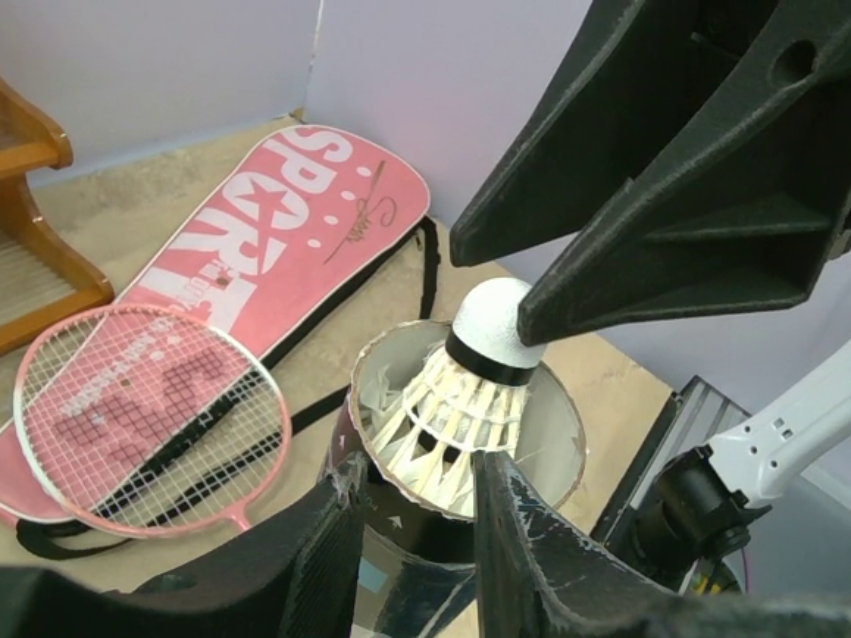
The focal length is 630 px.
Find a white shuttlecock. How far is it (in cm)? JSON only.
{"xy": [454, 415], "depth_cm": 15.8}
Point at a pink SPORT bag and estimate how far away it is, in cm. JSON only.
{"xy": [321, 205], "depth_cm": 80.5}
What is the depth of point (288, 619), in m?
0.067
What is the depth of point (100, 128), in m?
0.729
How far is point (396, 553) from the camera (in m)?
0.152
